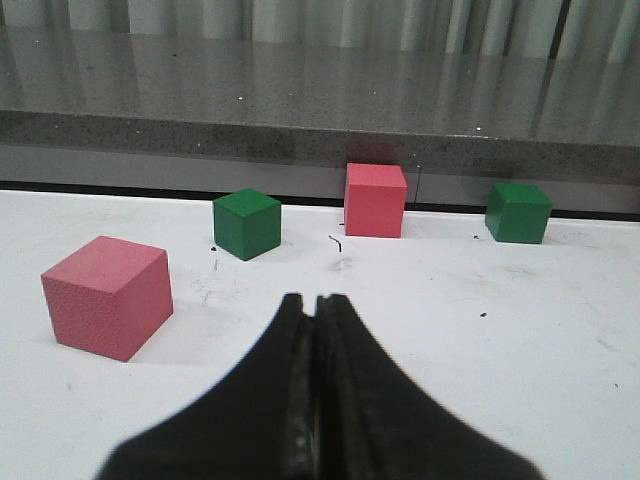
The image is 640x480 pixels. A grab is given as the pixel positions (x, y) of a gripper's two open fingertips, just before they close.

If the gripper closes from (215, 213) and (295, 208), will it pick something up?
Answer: No

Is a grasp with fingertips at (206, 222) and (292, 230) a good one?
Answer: Yes

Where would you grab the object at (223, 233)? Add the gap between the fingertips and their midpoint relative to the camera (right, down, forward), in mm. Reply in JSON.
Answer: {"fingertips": [[211, 221], [287, 234]], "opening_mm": 81, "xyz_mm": [-72, 10, 487]}

